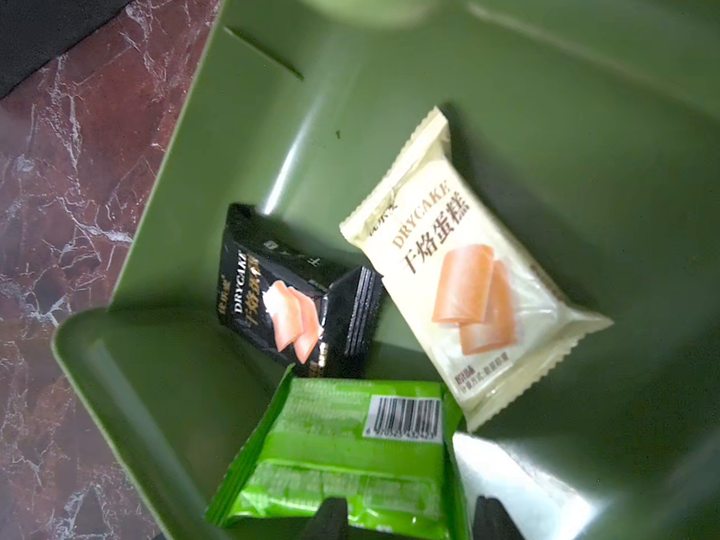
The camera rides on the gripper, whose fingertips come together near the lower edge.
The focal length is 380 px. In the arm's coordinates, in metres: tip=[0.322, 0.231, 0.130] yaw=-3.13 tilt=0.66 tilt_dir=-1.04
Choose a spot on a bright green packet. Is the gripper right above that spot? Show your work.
Bright green packet: at (345, 453)
Going straight down, the gripper lands at: (424, 500)
Offset right in the image ≈ -0.027 m
Offset up in the image ≈ 0.008 m
Image right, in the arm's axes = (cos(yaw), sin(yaw)) = (cos(-3.13), sin(-3.13)) = (-1.000, -0.012)
Image up, in the arm's axes = (-sin(yaw), cos(yaw)) = (0.012, -1.000)
Move = offset right * image right + offset up * image up = -0.027 * (-1.000, -0.012) + 0.008 * (0.012, -1.000) = (0.027, -0.008) m
New position = tip + move = (0.322, 0.231) + (0.027, -0.008) = (0.349, 0.223) m
Length of the move = sqrt(0.027^2 + (-0.008)^2) = 0.028 m
Lined up (within 0.02 m)? 0.028 >= 0.02, so no
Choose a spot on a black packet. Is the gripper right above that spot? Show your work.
Black packet: at (286, 295)
Going straight down, the gripper lands at: (424, 500)
Offset right in the image ≈ -0.061 m
Offset up in the image ≈ 0.058 m
Image right, in the arm's axes = (cos(yaw), sin(yaw)) = (cos(-3.13), sin(-3.13)) = (-1.000, -0.012)
Image up, in the arm's axes = (-sin(yaw), cos(yaw)) = (0.012, -1.000)
Move = offset right * image right + offset up * image up = -0.061 * (-1.000, -0.012) + 0.058 * (0.012, -1.000) = (0.062, -0.057) m
New position = tip + move = (0.322, 0.231) + (0.062, -0.057) = (0.384, 0.174) m
Length of the move = sqrt(0.062^2 + (-0.057)^2) = 0.084 m
Lined up (within 0.02 m)? 0.084 >= 0.02, so no
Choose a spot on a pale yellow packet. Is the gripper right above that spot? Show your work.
Pale yellow packet: at (466, 284)
Going straight down, the gripper lands at: (424, 500)
Offset right in the image ≈ 0.009 m
Offset up in the image ≈ 0.058 m
Image right, in the arm's axes = (cos(yaw), sin(yaw)) = (cos(-3.13), sin(-3.13)) = (-1.000, -0.012)
Image up, in the arm's axes = (-sin(yaw), cos(yaw)) = (0.012, -1.000)
Move = offset right * image right + offset up * image up = 0.009 * (-1.000, -0.012) + 0.058 * (0.012, -1.000) = (-0.008, -0.058) m
New position = tip + move = (0.322, 0.231) + (-0.008, -0.058) = (0.314, 0.173) m
Length of the move = sqrt((-0.008)^2 + (-0.058)^2) = 0.059 m
Lined up (within 0.02 m)? 0.059 >= 0.02, so no
